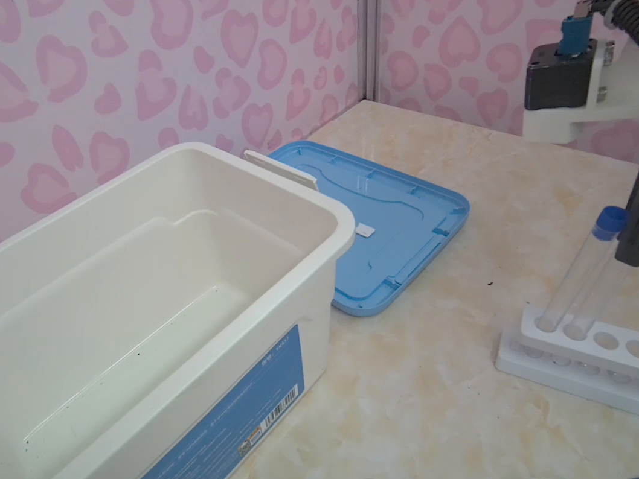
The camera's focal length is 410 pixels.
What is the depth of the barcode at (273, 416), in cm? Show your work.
Actual size: about 7.2 cm
Opposite edges: (240, 453), (298, 389)
Size in the image = sqrt((298 - 240)^2 + (453 - 389)^2) = 86 px
Depth = focal length * actual size / size in the image = 410 * 7.2 / 86 = 34.3 cm
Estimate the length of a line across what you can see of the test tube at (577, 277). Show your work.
Actual size: about 11.7 cm
Opposite edges: (546, 331), (620, 207)
Size in the image = sqrt((620 - 546)^2 + (331 - 207)^2) = 144 px
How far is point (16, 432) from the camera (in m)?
0.40
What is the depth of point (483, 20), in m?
0.66
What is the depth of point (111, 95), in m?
0.52
